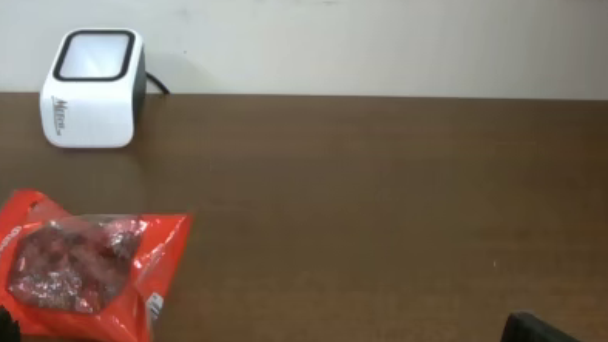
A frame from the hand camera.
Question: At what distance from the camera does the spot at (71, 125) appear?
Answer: The depth is 0.466 meters.

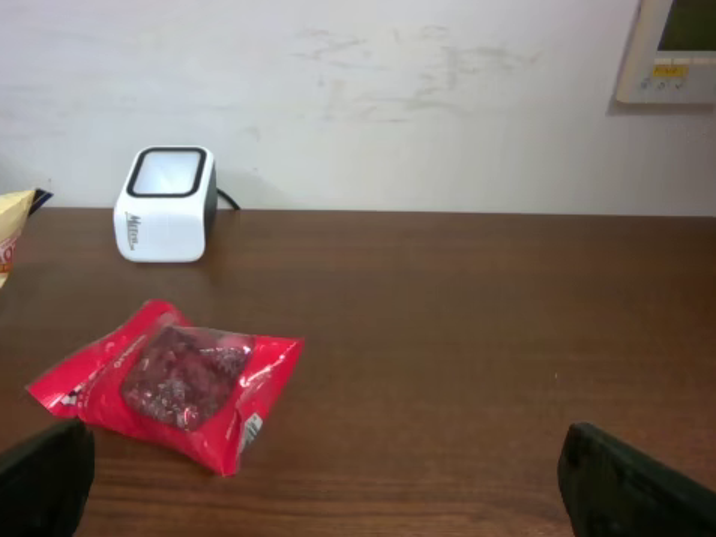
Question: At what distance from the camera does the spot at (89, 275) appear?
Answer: The depth is 0.465 meters.

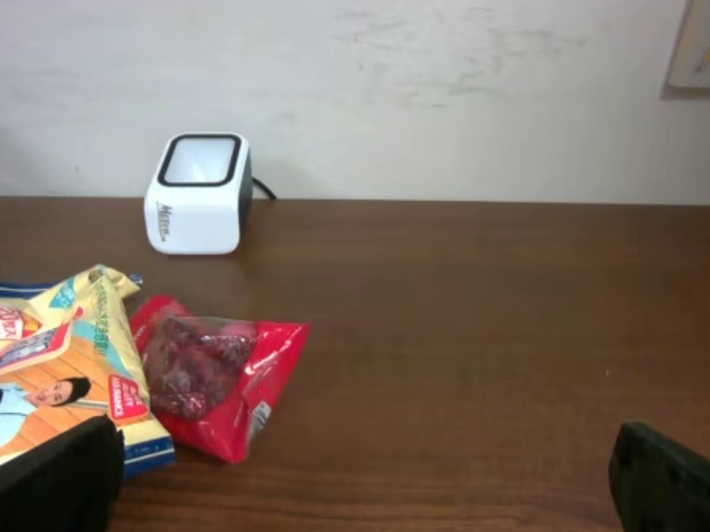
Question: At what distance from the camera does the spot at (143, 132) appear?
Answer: The depth is 0.593 meters.

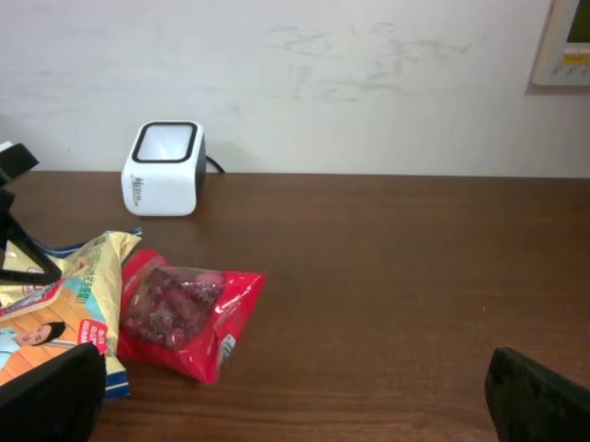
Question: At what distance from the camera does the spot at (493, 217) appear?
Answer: The depth is 0.511 meters.

